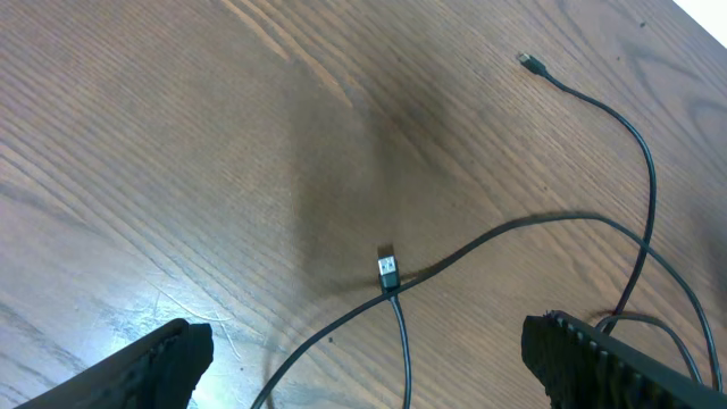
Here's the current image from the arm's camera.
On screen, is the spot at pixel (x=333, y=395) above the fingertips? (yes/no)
No.
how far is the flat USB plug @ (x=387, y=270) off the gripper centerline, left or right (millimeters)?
It's 17 mm right.
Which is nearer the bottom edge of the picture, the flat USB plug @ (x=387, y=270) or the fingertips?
The fingertips are closer to the bottom edge than the flat USB plug @ (x=387, y=270).
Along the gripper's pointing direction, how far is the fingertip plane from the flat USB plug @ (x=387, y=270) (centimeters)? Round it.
16 cm along the approach axis.
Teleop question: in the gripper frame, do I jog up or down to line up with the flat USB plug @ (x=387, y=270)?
You'd move down.
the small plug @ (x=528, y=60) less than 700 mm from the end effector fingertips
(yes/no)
Yes
